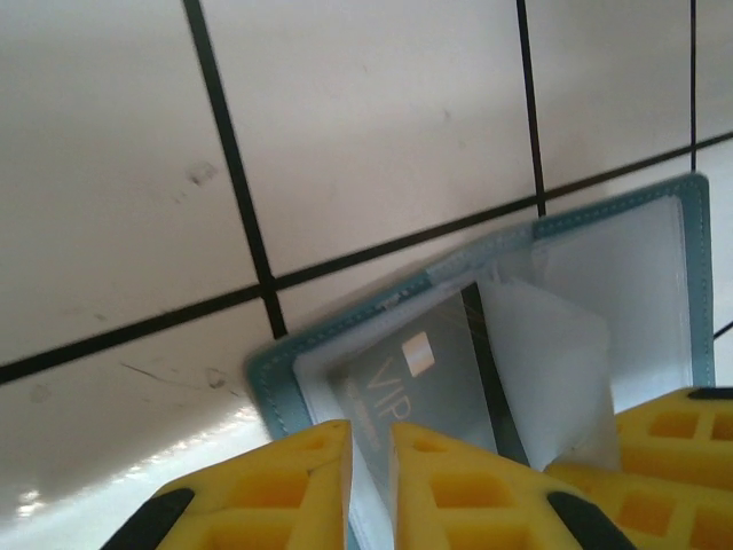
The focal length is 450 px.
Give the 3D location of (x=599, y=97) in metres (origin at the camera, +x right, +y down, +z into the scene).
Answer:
(0.086, -0.066, 0.164)

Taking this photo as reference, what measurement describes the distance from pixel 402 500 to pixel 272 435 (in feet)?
0.206

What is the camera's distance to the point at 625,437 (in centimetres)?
11.3

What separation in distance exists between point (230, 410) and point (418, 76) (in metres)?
0.103

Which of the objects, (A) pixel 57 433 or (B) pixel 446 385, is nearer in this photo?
(A) pixel 57 433

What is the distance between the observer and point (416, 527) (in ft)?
0.181

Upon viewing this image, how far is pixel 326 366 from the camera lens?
0.122m

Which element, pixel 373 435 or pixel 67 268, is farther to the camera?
pixel 373 435

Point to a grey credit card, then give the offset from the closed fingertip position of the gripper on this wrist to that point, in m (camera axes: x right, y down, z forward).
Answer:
(424, 379), offset (0.017, -0.004, 0.042)

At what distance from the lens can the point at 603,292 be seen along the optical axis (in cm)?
17.1

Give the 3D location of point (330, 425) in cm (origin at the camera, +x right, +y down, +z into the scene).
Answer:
(-0.6, 2.8, 8.6)

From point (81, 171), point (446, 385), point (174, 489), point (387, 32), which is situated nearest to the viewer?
point (174, 489)

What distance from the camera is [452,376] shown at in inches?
5.54

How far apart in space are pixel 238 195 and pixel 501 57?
93mm

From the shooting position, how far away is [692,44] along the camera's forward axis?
0.188m

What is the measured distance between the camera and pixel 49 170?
0.088 m

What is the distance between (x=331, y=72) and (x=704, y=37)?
0.179 meters

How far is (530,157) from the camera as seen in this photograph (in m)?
0.151
